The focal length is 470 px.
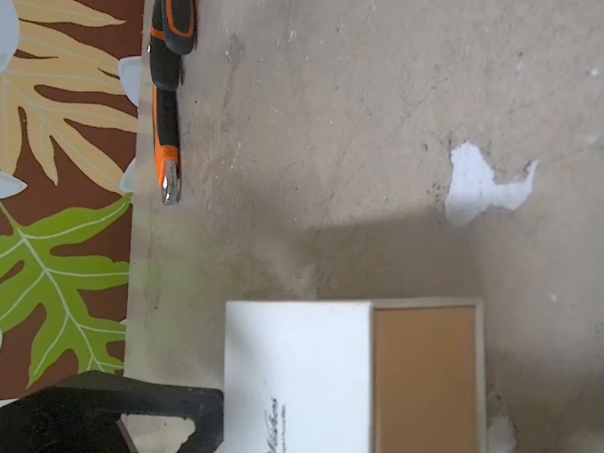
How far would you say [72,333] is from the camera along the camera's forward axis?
65.2cm

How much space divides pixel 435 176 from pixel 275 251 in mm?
114

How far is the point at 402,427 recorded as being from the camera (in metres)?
0.094

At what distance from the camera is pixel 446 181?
12.8 cm

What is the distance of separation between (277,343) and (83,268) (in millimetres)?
577

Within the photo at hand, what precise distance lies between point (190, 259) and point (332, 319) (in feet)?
0.908

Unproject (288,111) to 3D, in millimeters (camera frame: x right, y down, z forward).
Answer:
(-4, -49, 230)

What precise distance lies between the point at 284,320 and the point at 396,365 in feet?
0.148

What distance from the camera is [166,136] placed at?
1.389 feet

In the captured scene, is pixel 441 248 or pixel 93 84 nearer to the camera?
pixel 441 248

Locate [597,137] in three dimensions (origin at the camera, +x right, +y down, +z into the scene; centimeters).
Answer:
(6.1, -1.7, 8.8)

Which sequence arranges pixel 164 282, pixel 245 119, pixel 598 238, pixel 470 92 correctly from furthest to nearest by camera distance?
1. pixel 164 282
2. pixel 245 119
3. pixel 470 92
4. pixel 598 238

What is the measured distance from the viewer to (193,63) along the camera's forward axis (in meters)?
0.399

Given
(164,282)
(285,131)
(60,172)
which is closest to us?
(285,131)

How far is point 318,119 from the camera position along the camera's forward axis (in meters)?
0.202

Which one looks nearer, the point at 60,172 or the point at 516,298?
the point at 516,298

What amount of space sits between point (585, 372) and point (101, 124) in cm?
66.3

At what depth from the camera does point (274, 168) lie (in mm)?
241

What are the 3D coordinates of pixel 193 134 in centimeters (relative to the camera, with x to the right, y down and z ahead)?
(-7.6, -6.3, 38.8)

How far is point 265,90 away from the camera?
0.850 feet

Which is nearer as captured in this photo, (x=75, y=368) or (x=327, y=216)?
(x=327, y=216)

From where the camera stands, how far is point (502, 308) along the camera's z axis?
10.7 centimetres

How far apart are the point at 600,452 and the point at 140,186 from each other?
0.559 metres
